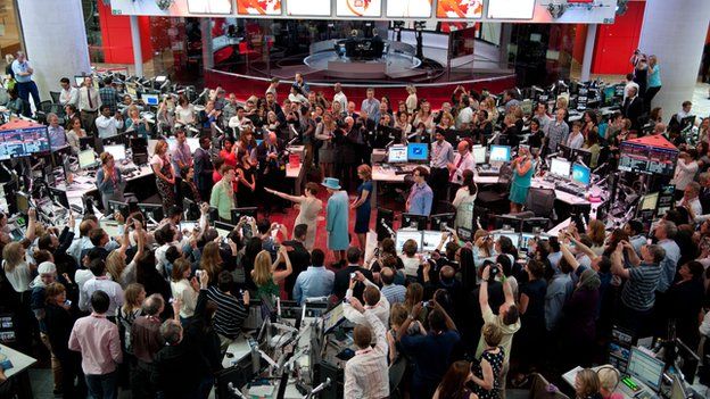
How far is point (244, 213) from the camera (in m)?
8.398
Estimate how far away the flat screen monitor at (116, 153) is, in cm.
1095.3
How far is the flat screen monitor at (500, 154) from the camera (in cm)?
1119.5
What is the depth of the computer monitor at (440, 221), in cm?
848.4
